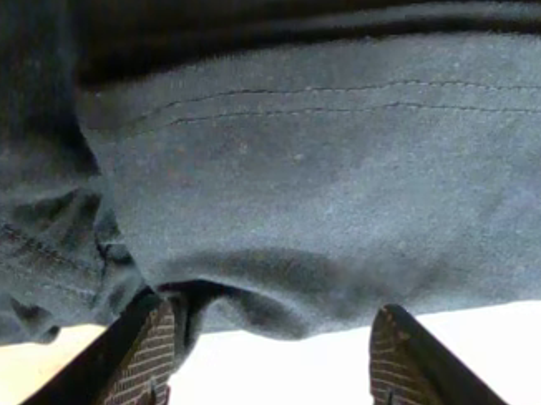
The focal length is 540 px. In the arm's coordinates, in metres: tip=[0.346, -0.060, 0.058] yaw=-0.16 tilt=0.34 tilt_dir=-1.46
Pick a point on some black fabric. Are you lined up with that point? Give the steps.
Black fabric: at (301, 80)
Spot straight below the gripper: (255, 160)
Offset right in the image ≈ 0.010 m
Offset up in the image ≈ 0.019 m
Image right, in the arm's axes = (cos(yaw), sin(yaw)) = (cos(-0.16), sin(-0.16)) = (0.987, -0.159)
Image up, in the arm's axes = (-sin(yaw), cos(yaw)) = (0.159, 0.987)
Move = offset right × image right + offset up × image up = 0.010 × (0.987, -0.159) + 0.019 × (0.159, 0.987) = (0.013, 0.017) m
Goal = tip + move = (0.346, -0.060) + (0.013, 0.017) = (0.359, -0.043) m
Length of the move = √(0.013² + 0.017²) = 0.021 m
Lined up (within 0.02 m)? 0.021 ≥ 0.02, so no
